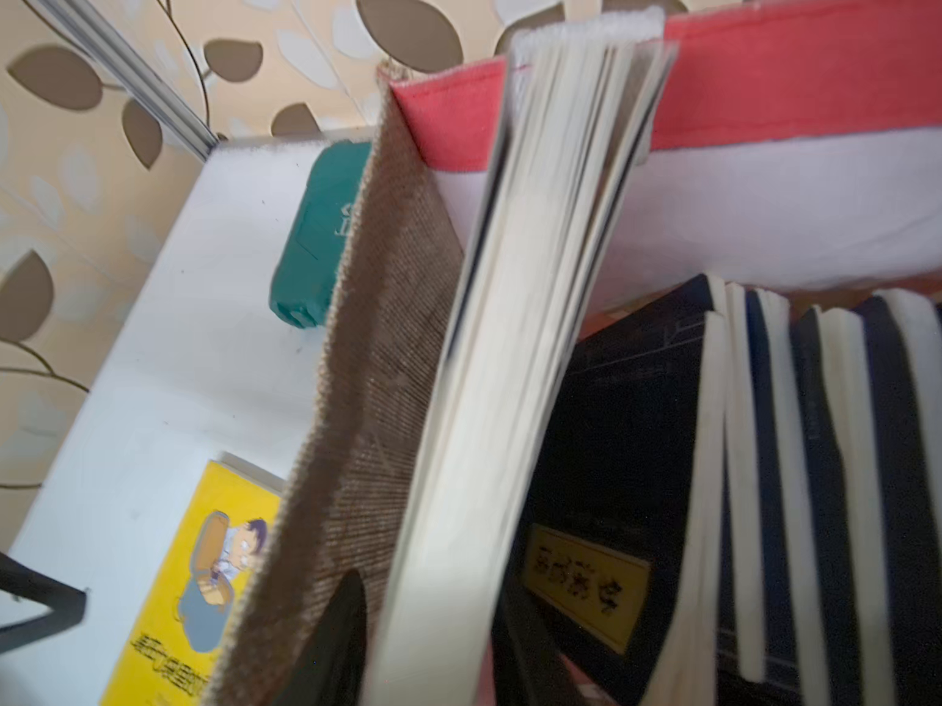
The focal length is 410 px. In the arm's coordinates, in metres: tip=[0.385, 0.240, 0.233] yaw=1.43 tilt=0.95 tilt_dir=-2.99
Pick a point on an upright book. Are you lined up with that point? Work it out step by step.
Upright book: at (539, 254)
Going straight down, the gripper lands at: (421, 593)
Gap right in the image ≈ 0.036 m
Gap up in the image ≈ 0.059 m
Image right, in the arm's axes = (cos(yaw), sin(yaw)) = (cos(1.43), sin(1.43)) = (0.140, 0.990)
Image up, in the arm's axes = (-sin(yaw), cos(yaw)) = (-0.990, 0.140)
Move = gap right × image right + gap up × image up = 0.036 × (0.140, 0.990) + 0.059 × (-0.990, 0.140) = (-0.053, 0.044) m
Goal = tip + move = (0.385, 0.240) + (-0.053, 0.044) = (0.332, 0.284) m
Distance to move = √((-0.053)² + 0.044²) = 0.069 m
Lined up (within 0.02 m)? 0.069 ≥ 0.02, so no
